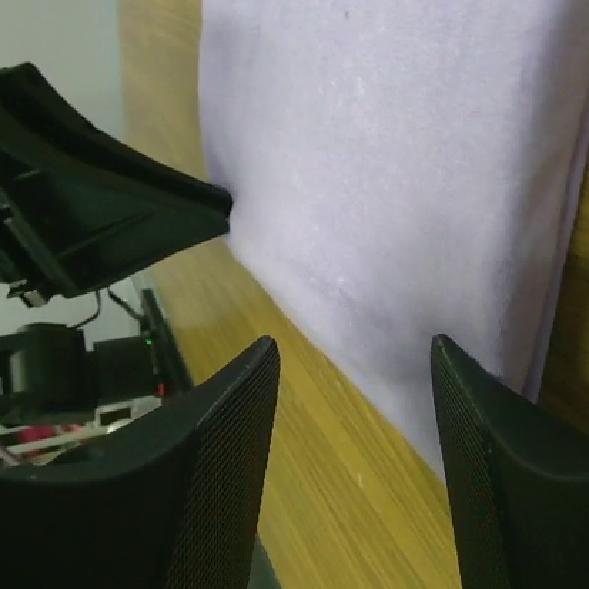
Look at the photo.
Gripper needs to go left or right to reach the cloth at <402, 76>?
right
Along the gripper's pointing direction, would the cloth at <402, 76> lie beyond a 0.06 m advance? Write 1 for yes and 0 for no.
0
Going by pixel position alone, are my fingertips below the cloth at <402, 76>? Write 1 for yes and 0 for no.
1
